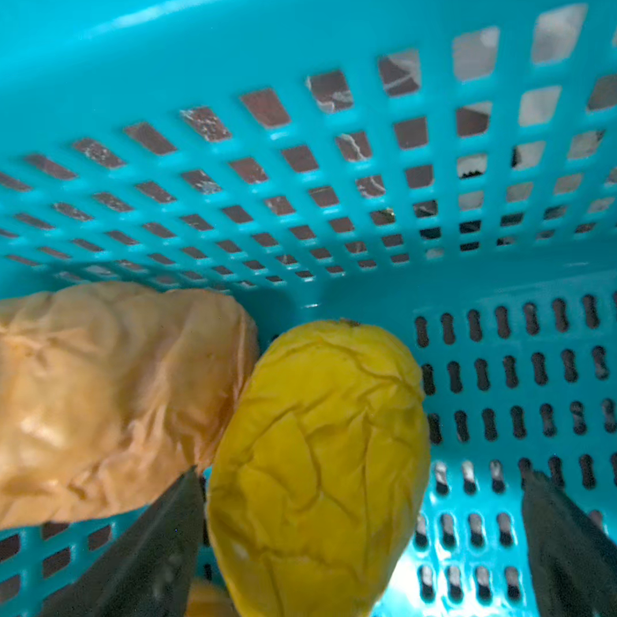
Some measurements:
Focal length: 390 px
> Identify the one nearer the gripper fingertips: the teal basket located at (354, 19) or the yellow potato located at (324, 456).
1. the teal basket
2. the yellow potato
2
> Follow the gripper's pointing line: does it get within 3 cm of the tan potato located at (54, 402)?
1. Yes
2. No
2
> Camera-to-tan potato located at (54, 402) range?
1. 33 cm
2. 17 cm
3. 4 cm
4. 8 cm
4
